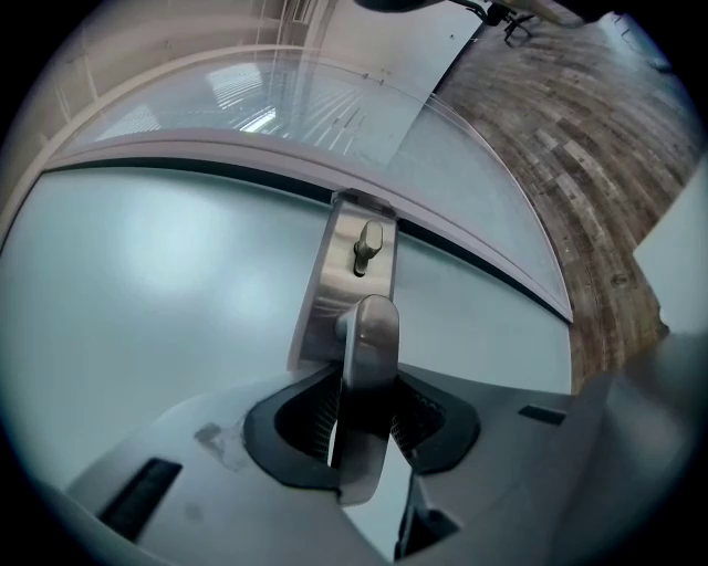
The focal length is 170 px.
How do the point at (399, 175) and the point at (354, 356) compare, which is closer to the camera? The point at (354, 356)
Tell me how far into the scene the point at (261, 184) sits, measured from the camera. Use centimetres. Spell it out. Seventeen centimetres
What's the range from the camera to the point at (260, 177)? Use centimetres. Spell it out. Sixteen centimetres
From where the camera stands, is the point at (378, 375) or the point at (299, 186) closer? The point at (378, 375)
